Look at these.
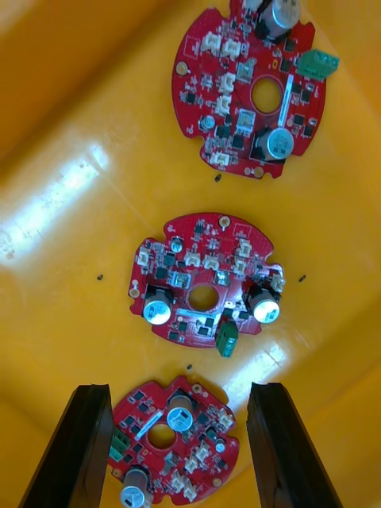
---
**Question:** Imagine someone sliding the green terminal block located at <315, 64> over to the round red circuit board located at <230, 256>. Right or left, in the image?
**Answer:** left

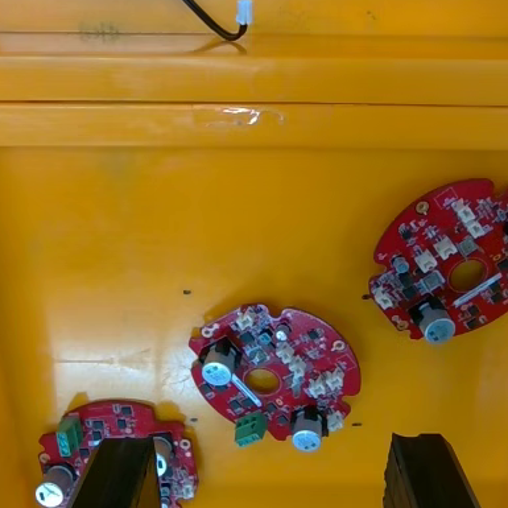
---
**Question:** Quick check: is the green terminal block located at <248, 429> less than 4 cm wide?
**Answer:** Yes

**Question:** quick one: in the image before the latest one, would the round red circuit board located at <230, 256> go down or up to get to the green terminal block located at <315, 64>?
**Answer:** up

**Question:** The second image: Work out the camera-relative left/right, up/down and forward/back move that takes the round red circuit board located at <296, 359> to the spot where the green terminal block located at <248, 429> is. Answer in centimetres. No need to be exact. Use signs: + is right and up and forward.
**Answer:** -3, -4, 2

